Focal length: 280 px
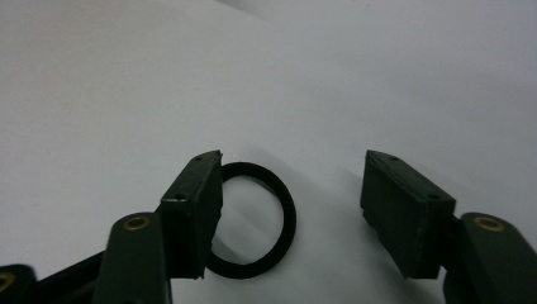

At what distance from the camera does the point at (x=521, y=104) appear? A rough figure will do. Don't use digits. twelve centimetres
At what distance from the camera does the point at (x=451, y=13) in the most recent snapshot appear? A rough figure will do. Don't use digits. fifteen centimetres
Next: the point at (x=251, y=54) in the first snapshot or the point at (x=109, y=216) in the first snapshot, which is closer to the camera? the point at (x=109, y=216) in the first snapshot
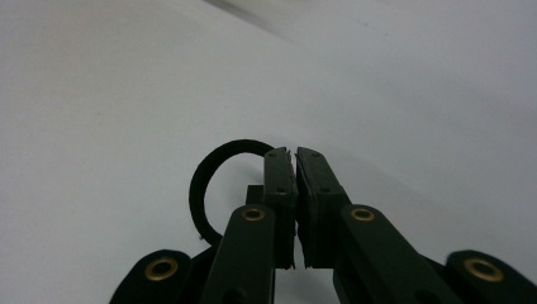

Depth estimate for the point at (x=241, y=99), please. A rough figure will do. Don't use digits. sixteen centimetres
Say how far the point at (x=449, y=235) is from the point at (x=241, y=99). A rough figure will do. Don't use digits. twelve centimetres
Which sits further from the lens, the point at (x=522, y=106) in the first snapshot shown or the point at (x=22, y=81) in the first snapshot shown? the point at (x=22, y=81) in the first snapshot shown
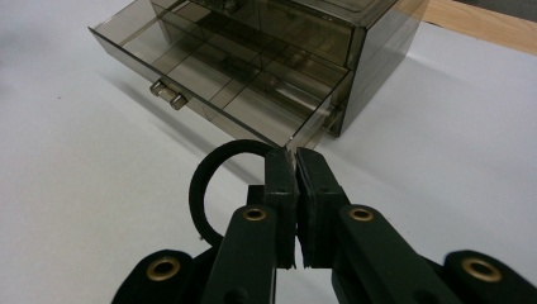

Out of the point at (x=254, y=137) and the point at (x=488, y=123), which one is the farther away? the point at (x=488, y=123)
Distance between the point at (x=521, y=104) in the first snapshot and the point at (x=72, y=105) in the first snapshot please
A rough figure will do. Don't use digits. twenty-three centimetres
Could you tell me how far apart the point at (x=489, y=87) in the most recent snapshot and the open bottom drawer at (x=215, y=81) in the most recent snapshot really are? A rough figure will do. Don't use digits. twenty-six centimetres
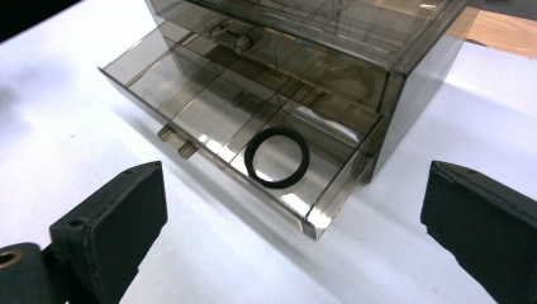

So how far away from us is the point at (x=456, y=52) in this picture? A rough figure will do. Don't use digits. twenty-one centimetres
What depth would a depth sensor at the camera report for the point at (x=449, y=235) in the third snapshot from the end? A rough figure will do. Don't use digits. twelve centimetres
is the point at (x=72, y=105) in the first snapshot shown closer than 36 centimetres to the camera yep
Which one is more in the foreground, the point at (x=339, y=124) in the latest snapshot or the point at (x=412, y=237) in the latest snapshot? the point at (x=412, y=237) in the latest snapshot
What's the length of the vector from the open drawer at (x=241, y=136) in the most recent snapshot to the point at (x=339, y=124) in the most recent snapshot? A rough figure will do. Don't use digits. nine centimetres
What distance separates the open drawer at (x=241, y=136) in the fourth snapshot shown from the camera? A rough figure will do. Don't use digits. twenty-five centimetres
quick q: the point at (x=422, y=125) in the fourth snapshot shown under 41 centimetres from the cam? yep
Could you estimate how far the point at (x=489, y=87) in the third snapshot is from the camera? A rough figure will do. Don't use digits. twenty-five centimetres
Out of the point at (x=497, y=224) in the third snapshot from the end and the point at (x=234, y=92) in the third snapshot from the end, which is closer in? the point at (x=497, y=224) in the third snapshot from the end
